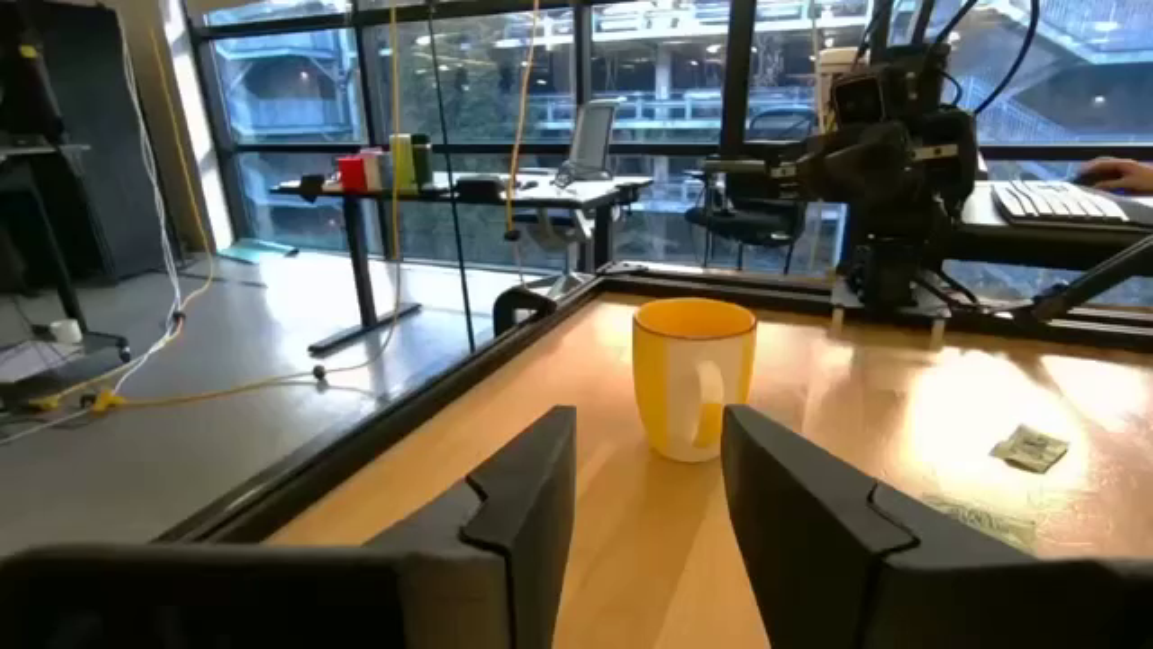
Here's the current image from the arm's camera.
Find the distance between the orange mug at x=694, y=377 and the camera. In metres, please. Depth: 0.381 metres.
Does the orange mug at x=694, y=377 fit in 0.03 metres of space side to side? No.
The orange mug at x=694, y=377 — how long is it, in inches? close to 4.9 inches
